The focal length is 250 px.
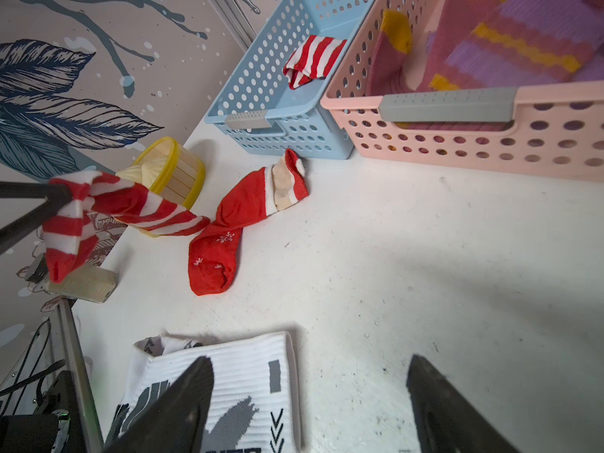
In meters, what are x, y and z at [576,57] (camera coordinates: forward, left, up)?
(0.171, -0.192, 0.110)

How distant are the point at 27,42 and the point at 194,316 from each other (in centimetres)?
53.8

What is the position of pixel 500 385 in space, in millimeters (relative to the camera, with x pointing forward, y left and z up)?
(148, -118, -88)

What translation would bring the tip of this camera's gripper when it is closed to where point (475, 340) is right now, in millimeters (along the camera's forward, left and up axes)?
(68, -111, -20)

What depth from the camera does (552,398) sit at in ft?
0.445

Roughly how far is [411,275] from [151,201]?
0.270 metres

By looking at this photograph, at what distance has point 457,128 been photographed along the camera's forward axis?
184mm

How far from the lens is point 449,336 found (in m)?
0.172

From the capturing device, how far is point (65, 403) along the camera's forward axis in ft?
1.181

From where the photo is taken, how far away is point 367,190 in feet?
0.853

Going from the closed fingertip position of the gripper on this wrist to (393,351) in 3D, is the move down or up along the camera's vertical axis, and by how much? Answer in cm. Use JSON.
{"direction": "down", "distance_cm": 3.6}

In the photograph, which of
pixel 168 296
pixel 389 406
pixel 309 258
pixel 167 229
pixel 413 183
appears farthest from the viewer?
pixel 168 296

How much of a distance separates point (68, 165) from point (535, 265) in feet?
2.388

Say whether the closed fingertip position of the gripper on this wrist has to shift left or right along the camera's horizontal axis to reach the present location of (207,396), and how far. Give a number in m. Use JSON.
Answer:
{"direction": "left", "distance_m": 0.038}

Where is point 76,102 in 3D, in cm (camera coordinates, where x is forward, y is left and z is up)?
(50.3, 43.9, 22.5)

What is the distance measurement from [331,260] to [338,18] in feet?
1.347

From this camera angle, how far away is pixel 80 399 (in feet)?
1.188

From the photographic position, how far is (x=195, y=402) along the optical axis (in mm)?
87

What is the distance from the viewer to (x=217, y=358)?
0.791 ft

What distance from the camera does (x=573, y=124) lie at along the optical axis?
0.139m

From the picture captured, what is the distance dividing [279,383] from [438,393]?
16.5 centimetres

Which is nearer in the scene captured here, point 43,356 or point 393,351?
point 393,351

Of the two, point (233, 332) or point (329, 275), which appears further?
point (233, 332)

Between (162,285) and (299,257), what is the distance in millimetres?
238

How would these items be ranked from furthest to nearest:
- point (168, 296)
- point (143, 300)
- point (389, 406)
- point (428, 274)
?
point (143, 300) → point (168, 296) → point (428, 274) → point (389, 406)

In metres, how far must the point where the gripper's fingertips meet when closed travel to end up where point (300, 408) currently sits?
0.137

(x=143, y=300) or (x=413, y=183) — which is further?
(x=143, y=300)
